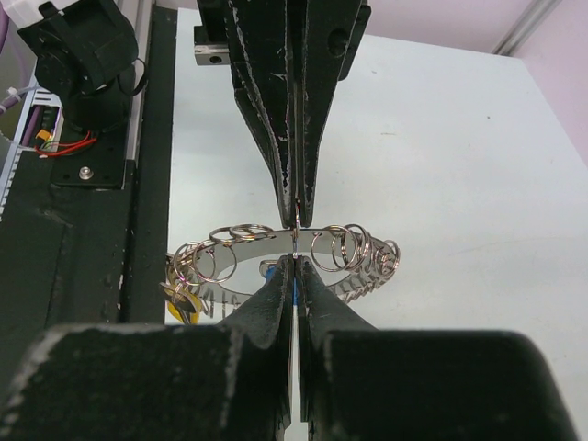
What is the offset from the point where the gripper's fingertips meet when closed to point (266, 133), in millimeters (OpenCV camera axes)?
(-13, -58, 18)

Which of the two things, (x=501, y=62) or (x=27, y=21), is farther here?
(x=501, y=62)

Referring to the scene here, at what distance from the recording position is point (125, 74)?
43.2 cm

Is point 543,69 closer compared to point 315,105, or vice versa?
point 315,105

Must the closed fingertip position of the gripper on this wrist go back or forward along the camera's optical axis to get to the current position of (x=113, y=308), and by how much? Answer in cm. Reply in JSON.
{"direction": "forward", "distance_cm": 19.2}

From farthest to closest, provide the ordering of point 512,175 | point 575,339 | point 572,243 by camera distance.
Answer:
1. point 512,175
2. point 572,243
3. point 575,339

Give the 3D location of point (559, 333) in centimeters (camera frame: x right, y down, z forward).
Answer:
(32.9, 14.0, 44.7)

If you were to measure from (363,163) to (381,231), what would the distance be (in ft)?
0.36

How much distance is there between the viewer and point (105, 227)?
0.38 meters

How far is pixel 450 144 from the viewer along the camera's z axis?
22.47 inches

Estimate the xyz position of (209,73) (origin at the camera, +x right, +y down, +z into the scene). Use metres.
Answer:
(-0.129, -0.217, 0.523)

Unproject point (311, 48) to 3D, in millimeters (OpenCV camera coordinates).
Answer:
(5, -62, 127)

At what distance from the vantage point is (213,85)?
1.686ft

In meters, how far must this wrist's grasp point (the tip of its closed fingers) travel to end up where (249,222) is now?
0.28

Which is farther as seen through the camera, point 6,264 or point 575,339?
point 575,339

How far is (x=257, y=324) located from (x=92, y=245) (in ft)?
1.15

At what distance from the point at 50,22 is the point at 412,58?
1.869 feet

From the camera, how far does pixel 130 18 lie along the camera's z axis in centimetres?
53.0

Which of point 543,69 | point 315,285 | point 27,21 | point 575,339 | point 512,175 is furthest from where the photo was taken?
point 543,69

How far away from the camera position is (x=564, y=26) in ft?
2.20

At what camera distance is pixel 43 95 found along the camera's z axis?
1.440ft

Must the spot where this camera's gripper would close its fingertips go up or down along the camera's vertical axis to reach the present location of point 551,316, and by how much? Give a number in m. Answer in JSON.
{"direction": "down", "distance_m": 0.104}

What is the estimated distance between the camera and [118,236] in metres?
0.38

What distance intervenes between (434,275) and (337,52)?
0.37 meters

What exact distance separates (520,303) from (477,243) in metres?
0.09

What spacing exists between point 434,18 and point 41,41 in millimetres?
682

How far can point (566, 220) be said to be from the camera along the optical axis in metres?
0.55
